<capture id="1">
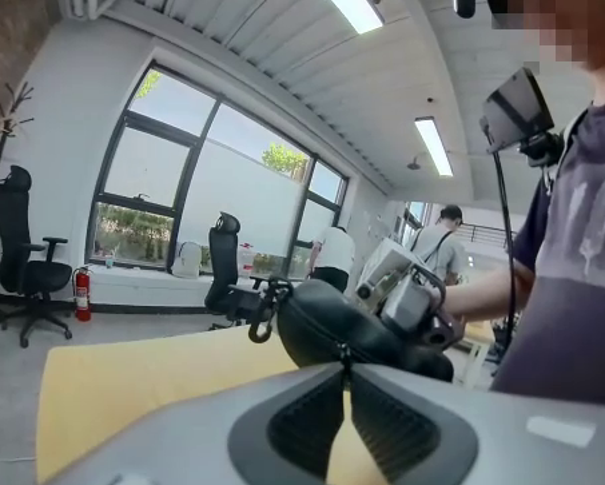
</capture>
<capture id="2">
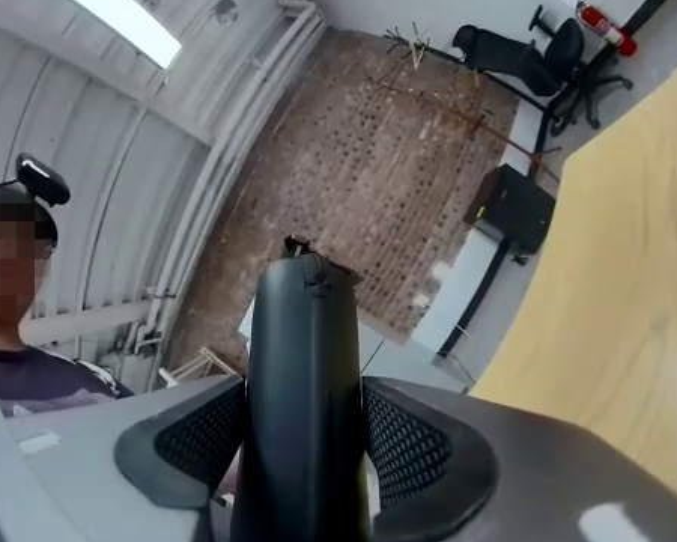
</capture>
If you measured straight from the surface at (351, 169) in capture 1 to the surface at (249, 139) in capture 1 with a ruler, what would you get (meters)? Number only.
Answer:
1.72
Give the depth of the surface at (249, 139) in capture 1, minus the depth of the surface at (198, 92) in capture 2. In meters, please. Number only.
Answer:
1.13
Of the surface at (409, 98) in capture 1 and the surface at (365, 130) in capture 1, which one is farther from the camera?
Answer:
surface at (365, 130) in capture 1
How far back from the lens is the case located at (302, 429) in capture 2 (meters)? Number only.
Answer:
0.08
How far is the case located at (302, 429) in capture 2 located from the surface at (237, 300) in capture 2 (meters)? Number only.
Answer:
2.28
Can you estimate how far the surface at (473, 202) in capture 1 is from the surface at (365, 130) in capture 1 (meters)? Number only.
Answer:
2.30
